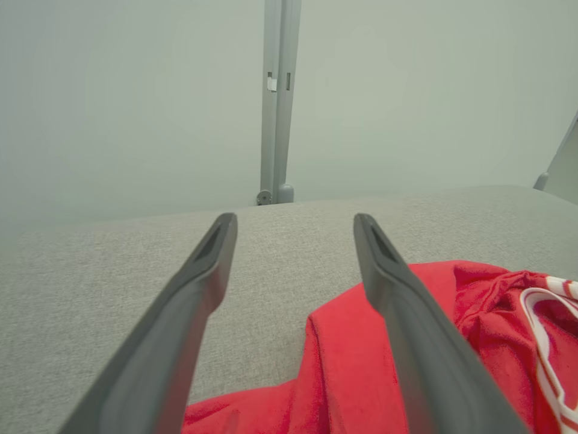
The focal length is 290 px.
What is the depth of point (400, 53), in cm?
64.6
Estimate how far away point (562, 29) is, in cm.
72.9
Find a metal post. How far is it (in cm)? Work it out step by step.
Position in the image: (277, 102)
Edge pixels: (262, 101), (292, 102)
Size in pixels = sqrt((292 - 262)^2 + (102 - 101)^2) = 30 px
Physical size: about 6.6 cm
Distance = focal length * physical size / size in pixels = 290 * 6.6 / 30 = 63.8 cm
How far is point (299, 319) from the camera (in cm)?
23.0
